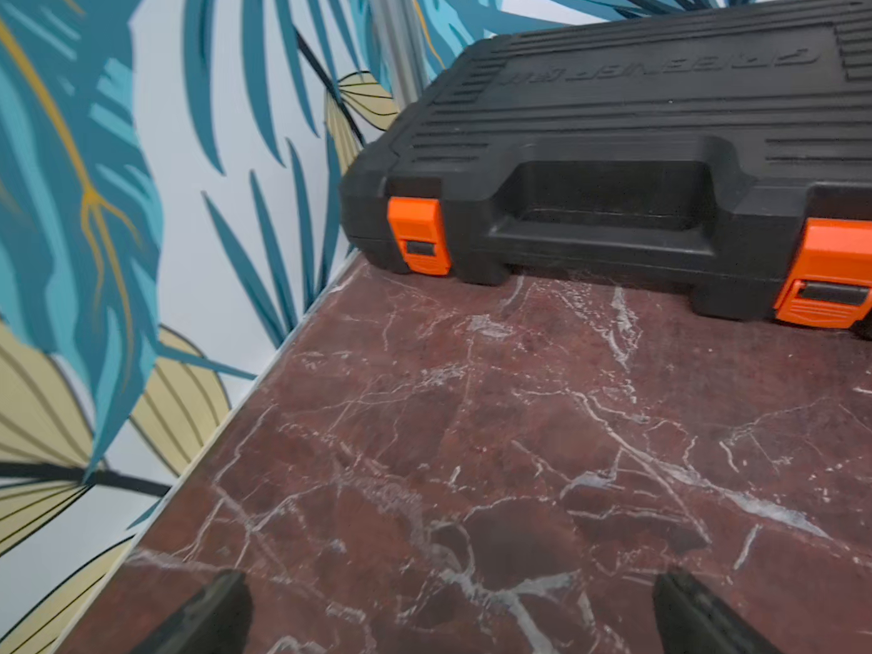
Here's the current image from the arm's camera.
Using the camera on the wrist, should the hand be nudged up or down to point right at the black toolbox at (795,156)?
up
